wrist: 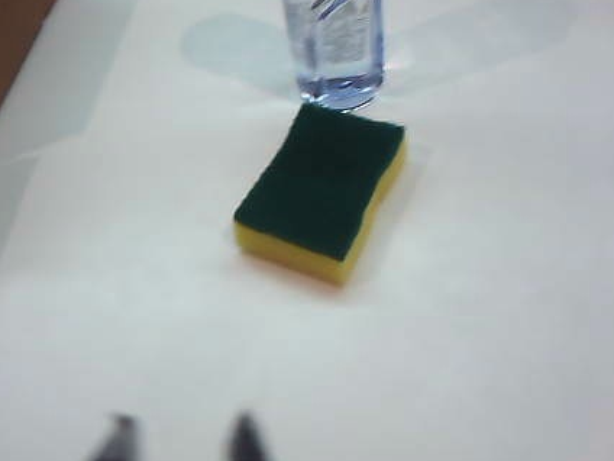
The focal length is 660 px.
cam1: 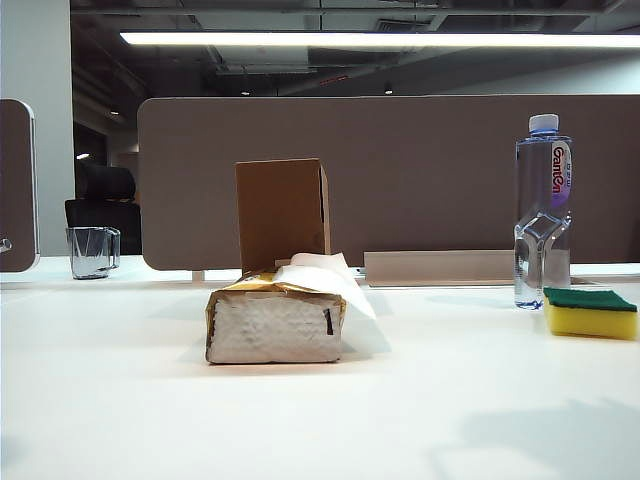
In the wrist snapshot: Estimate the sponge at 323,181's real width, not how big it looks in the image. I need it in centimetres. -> 7.0 cm
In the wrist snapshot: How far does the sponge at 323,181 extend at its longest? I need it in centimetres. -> 10.6 cm
